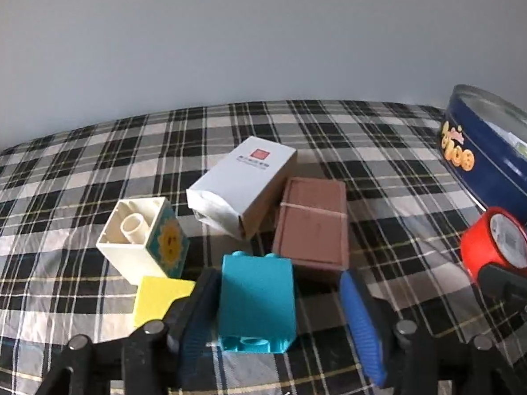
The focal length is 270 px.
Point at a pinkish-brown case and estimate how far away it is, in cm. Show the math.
Pixel: (312, 228)
Edge pixels: (277, 225), (347, 230)
Apparent size = √((347 − 277)² + (230 − 225)²) = 70 px
Actual size ≈ 4.2 cm
Distance from the camera = focal length × actual size ÷ apparent size = 270 × 4.2 ÷ 70 = 16.2 cm
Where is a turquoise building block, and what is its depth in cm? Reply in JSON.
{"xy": [257, 308], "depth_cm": 10.5}
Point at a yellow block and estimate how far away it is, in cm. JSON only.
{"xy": [156, 294], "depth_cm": 10.5}
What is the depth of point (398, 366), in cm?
6.2
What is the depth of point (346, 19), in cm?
26.1
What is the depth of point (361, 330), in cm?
8.7
